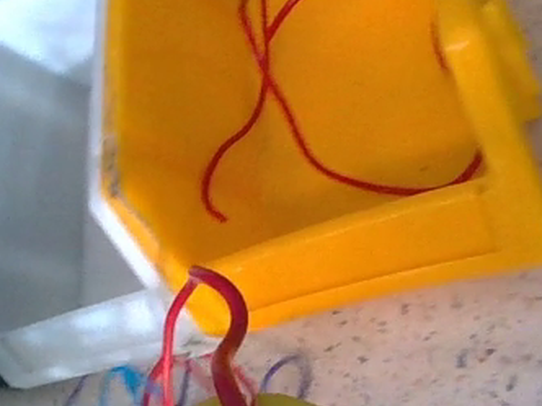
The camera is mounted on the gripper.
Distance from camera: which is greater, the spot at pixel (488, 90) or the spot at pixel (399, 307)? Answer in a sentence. The spot at pixel (399, 307), it's more distant.
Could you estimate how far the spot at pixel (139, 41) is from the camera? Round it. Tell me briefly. 23 cm from the camera.
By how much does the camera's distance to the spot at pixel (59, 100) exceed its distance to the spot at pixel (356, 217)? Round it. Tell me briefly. By about 17 cm.
